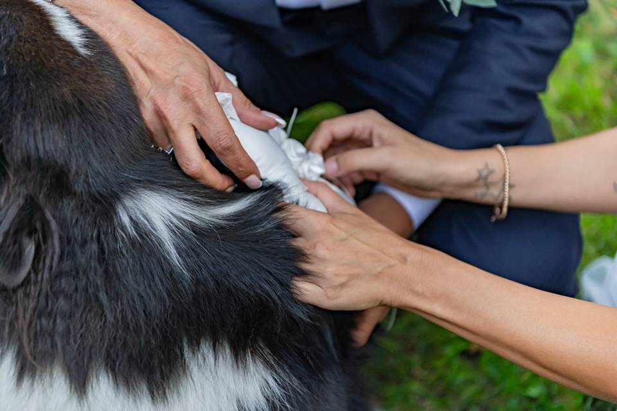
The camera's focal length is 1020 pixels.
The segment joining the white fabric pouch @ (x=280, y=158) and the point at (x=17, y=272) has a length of 0.247 m.
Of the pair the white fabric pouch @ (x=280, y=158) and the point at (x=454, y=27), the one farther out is the point at (x=454, y=27).
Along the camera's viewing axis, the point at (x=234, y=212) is 0.794 m out.
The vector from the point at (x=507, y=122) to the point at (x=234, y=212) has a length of 0.379 m.
